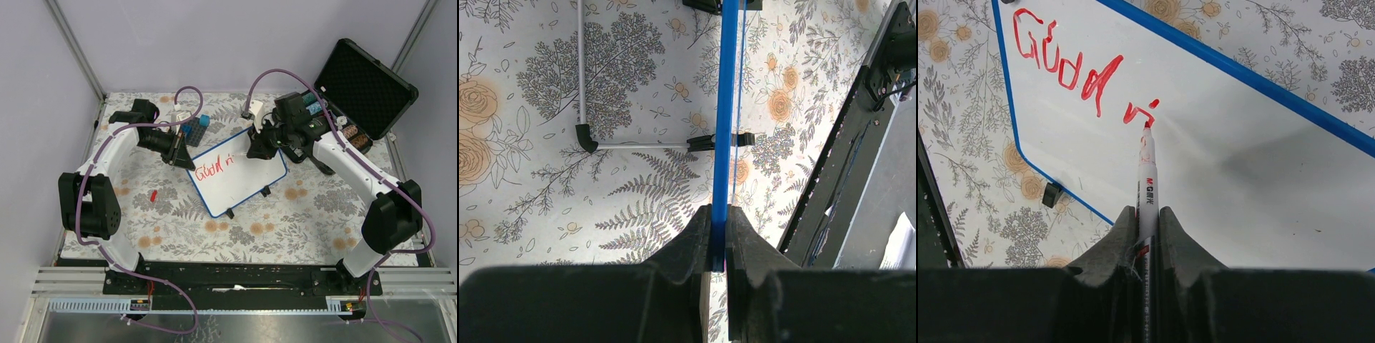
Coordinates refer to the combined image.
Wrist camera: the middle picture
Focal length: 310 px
Sideways adjustment for the blue strip at pixel 725,128, in millimeters? No need to be exact. Use a full sentence.
=> Relative to the jaws, the side-to-side position of the blue strip at pixel 725,128 is 2 millimeters right.
What forward advance puts the fingertips level with the blue strip at pixel 725,128, in millimeters? No need to be exact. Use a full sentence.
=> To be level with the blue strip at pixel 725,128, the gripper must still advance 6 millimeters.
